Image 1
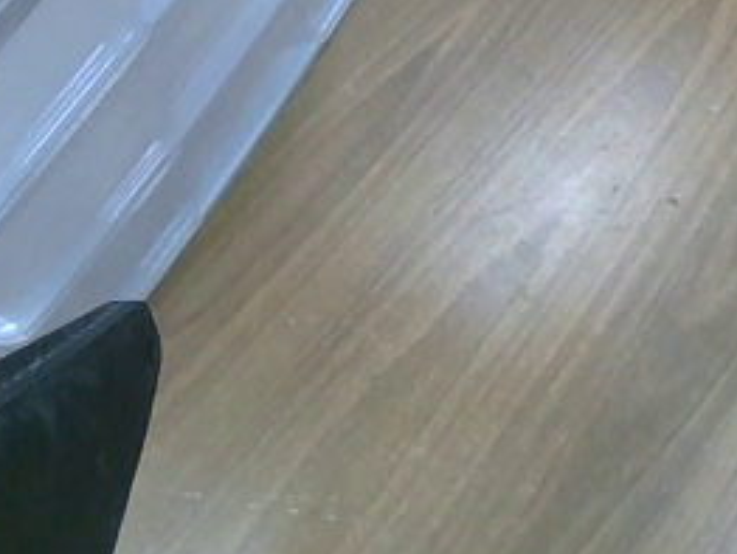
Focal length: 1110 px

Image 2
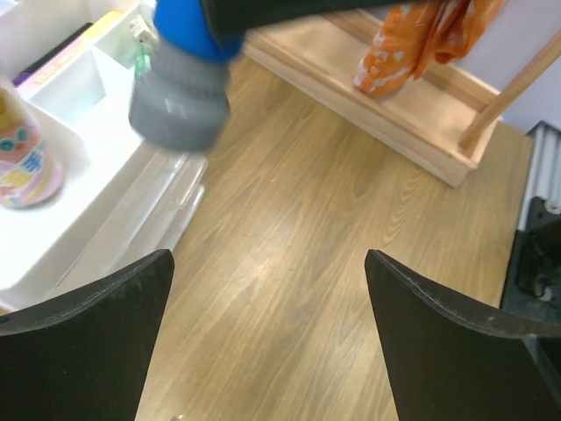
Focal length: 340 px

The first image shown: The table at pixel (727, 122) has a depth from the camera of 428 millimetres.
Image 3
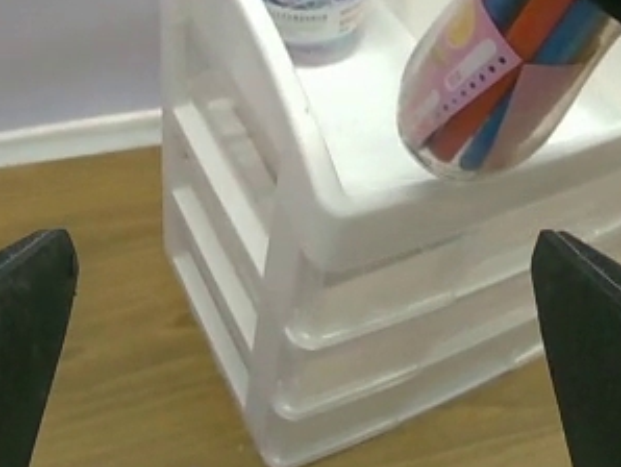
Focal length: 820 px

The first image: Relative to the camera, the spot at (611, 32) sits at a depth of 439 millimetres.
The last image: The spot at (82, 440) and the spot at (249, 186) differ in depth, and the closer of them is the spot at (249, 186).
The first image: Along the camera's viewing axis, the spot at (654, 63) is 435 millimetres out.
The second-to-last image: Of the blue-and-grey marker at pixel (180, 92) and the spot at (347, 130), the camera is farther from the spot at (347, 130).
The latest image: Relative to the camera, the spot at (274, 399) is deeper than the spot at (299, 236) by 96 millimetres.
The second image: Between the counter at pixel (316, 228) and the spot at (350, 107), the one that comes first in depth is the counter at pixel (316, 228).
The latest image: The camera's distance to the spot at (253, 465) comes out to 459 millimetres.
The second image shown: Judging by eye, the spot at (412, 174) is 581 millimetres from the camera.
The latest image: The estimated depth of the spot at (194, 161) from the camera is 396 millimetres.
